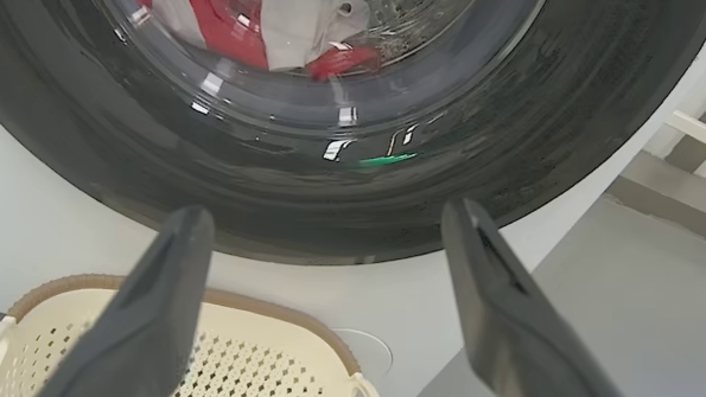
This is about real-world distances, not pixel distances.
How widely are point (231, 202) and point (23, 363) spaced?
0.214 metres

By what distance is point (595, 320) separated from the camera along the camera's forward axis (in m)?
0.997

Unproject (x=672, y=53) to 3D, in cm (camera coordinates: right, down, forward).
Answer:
(19.3, -8.7, 33.9)

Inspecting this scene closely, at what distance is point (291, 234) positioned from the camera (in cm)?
41.5

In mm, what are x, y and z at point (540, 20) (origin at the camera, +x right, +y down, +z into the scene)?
(116, -109, 346)

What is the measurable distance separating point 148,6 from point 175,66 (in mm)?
45

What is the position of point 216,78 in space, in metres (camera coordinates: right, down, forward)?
(-0.097, -0.084, 0.398)

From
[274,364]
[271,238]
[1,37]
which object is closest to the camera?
[1,37]

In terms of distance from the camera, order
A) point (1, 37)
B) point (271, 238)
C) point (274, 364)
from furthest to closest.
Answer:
point (274, 364) > point (271, 238) > point (1, 37)

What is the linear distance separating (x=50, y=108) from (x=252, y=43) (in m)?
0.153

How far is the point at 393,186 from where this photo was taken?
0.399m

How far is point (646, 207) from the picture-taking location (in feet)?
4.694

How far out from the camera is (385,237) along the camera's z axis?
0.417m

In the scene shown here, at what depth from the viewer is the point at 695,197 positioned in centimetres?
145.7

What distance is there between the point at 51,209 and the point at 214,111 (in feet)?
0.533

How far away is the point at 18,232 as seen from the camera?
0.456 metres

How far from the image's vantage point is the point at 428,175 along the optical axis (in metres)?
0.397

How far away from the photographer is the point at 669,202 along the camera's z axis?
1418 millimetres

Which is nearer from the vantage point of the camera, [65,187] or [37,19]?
[37,19]

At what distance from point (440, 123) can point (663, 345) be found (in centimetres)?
85.9

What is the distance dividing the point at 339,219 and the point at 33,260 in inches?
10.39

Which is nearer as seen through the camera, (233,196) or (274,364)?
(233,196)
